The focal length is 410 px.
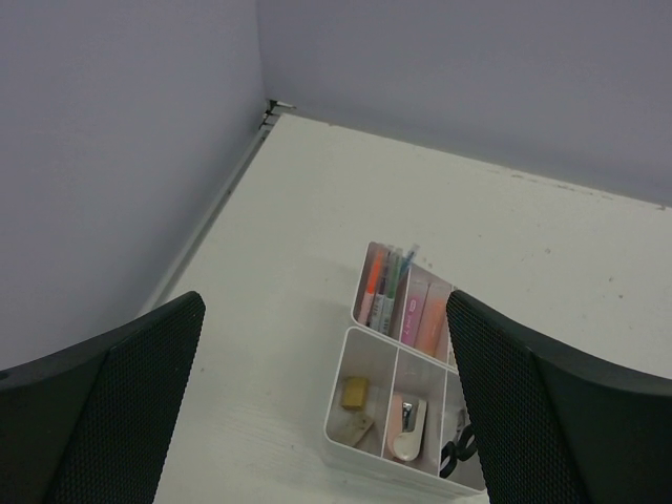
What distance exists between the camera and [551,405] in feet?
0.261

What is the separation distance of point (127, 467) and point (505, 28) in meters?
0.644

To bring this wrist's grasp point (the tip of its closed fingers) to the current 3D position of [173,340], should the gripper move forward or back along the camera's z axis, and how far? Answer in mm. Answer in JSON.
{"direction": "back", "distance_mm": 20}

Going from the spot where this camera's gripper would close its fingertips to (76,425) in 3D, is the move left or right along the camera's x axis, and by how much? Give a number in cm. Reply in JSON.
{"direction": "left", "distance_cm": 4.5}

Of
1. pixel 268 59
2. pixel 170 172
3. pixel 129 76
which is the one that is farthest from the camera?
pixel 268 59

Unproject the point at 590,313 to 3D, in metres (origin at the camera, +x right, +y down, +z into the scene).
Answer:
(0.324, 0.076, 0.529)

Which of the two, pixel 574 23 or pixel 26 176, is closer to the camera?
pixel 26 176

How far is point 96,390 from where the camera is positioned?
87 millimetres

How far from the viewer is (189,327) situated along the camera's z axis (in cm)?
14.2

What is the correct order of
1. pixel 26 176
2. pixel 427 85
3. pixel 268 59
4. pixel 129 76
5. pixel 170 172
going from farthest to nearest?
pixel 268 59
pixel 427 85
pixel 170 172
pixel 129 76
pixel 26 176

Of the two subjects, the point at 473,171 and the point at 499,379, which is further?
the point at 473,171

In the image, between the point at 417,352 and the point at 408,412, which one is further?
the point at 408,412

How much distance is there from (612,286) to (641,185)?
0.234 meters

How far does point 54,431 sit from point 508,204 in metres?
0.651

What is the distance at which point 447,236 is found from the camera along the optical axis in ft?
1.929

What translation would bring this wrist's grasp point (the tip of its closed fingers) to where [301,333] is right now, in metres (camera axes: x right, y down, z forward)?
(-0.040, 0.068, 0.338)

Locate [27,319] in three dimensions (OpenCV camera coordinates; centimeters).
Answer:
(-28.3, 5.8, 36.4)

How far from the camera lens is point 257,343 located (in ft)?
1.559

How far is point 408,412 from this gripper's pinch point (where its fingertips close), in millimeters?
306

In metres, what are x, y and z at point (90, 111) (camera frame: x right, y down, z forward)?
(-0.231, -0.132, 0.372)

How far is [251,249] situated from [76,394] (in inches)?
18.79

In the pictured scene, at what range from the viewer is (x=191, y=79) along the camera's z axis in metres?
0.511

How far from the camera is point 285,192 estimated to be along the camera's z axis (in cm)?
61.6

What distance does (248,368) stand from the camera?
0.458m

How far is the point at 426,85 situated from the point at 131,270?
51.1 cm

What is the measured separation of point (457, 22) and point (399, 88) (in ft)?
0.435

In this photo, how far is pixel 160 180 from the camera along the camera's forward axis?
1.643 ft
